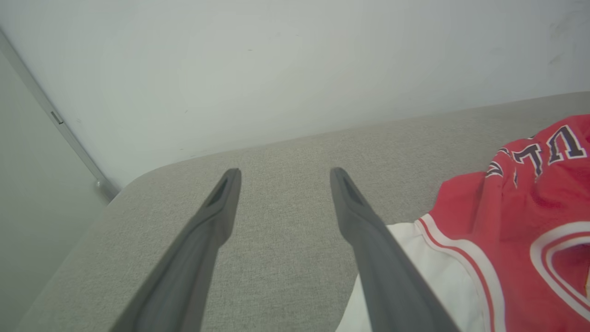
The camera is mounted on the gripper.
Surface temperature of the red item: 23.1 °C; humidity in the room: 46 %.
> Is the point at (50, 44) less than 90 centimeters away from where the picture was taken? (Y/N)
Y.
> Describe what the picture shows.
Two dark gripper fingers reach over a grey fabric-like surface in front of a pale wall, with a red and white garment bearing dark lettering at the right.
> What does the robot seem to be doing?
It seems to be getting ready to handle a piece of clothing.
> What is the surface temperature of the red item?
The surface temperature of the red item is 23.1 °C.
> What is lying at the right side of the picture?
A red and white jersey-like garment
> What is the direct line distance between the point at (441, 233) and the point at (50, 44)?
roughly 82.2 centimeters
